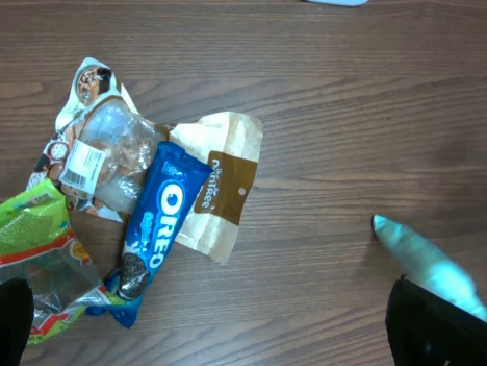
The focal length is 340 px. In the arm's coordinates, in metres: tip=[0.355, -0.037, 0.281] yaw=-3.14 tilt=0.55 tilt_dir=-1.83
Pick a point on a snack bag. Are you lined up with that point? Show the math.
Snack bag: pixel (20, 244)
Spot straight below the gripper: (165, 231)
Offset right in the picture: about -0.133 m
Offset up in the picture: about -0.013 m
Picture right, in the arm's axes = (cos(yaw), sin(yaw)) = (cos(-3.14), sin(-3.14)) = (-1.000, -0.002)
Picture up, in the arm's axes = (-sin(yaw), cos(yaw)) = (0.002, -1.000)
Move = offset right * picture right + offset up * picture up = -0.133 * (-1.000, -0.002) + (-0.013) * (0.002, -1.000) = (0.133, 0.013) m
New position = tip + move = (0.355, -0.037) + (0.133, 0.013) = (0.488, -0.024) m
Distance to move = sqrt(0.133^2 + 0.013^2) = 0.134 m
Lined up (within 0.02 m)? 0.134 >= 0.02, so no
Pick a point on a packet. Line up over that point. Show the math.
Packet: pixel (98, 152)
Spot straight below the gripper: (165, 231)
Offset right in the picture: about -0.067 m
Offset up in the picture: about 0.075 m
Picture right, in the arm's axes = (cos(yaw), sin(yaw)) = (cos(-3.14), sin(-3.14)) = (-1.000, -0.002)
Picture up, in the arm's axes = (-sin(yaw), cos(yaw)) = (0.002, -1.000)
Move = offset right * picture right + offset up * picture up = -0.067 * (-1.000, -0.002) + 0.075 * (0.002, -1.000) = (0.067, -0.075) m
New position = tip + move = (0.355, -0.037) + (0.067, -0.075) = (0.422, -0.112) m
Distance to move = sqrt(0.067^2 + (-0.075)^2) = 0.101 m
Lined up before moving (within 0.02 m)? 0.101 >= 0.02, so no
